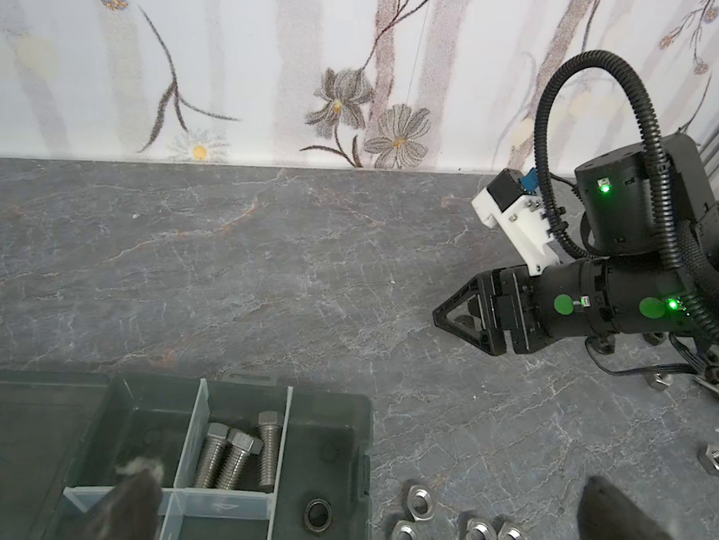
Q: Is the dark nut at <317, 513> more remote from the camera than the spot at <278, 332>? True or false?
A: False
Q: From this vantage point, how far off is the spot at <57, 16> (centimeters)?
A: About 44.3 cm
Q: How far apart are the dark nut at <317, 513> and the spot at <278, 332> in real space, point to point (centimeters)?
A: About 15.7 cm
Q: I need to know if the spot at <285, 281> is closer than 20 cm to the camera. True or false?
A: False
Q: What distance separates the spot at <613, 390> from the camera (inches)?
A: About 17.5 in
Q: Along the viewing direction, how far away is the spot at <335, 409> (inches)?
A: About 14.0 in
